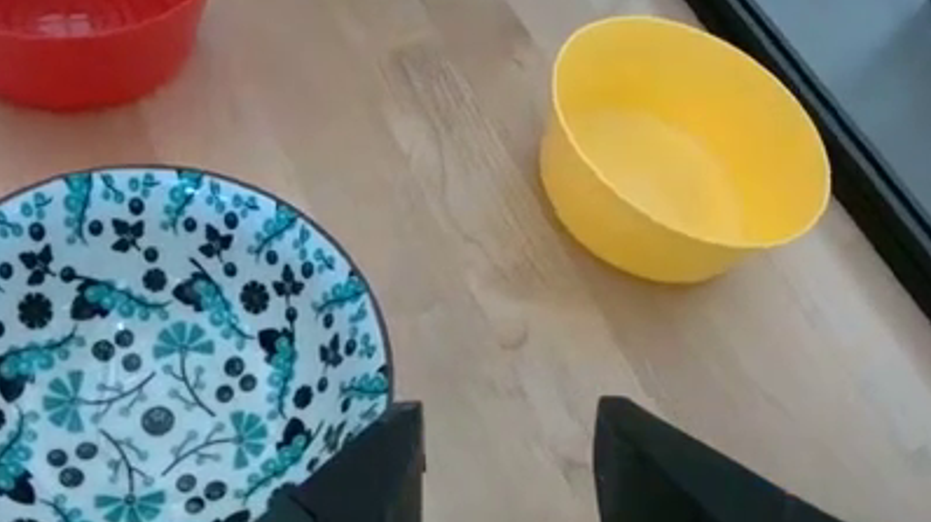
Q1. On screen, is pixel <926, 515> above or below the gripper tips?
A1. below

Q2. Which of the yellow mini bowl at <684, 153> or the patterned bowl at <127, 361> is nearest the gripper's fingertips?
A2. the patterned bowl

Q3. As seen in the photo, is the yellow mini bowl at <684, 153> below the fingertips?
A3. no

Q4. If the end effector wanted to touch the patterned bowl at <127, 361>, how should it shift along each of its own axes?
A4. left 101 mm / down 41 mm / forward 110 mm

